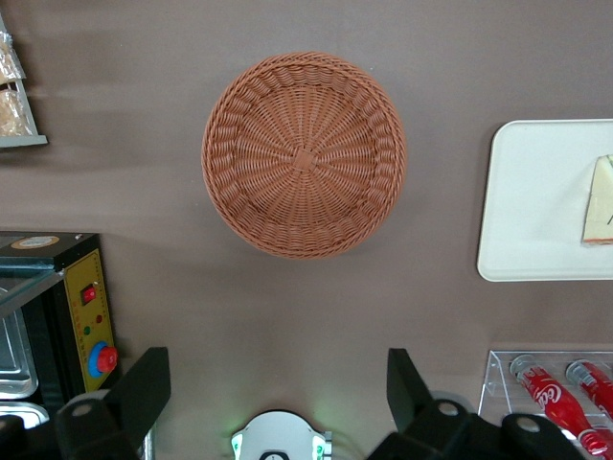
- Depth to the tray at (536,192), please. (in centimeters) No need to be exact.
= 60
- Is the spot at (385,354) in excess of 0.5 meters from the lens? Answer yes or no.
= yes
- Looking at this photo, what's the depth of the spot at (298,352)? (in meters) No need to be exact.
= 0.69
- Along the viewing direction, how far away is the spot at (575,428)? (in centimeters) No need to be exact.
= 55
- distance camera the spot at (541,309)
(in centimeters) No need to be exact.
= 66
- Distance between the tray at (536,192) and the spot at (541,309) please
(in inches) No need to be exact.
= 9
